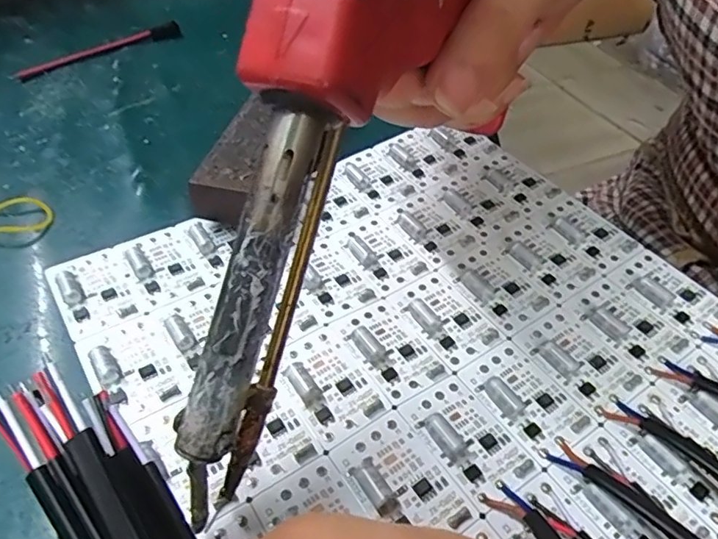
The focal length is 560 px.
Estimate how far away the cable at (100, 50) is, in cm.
33.9
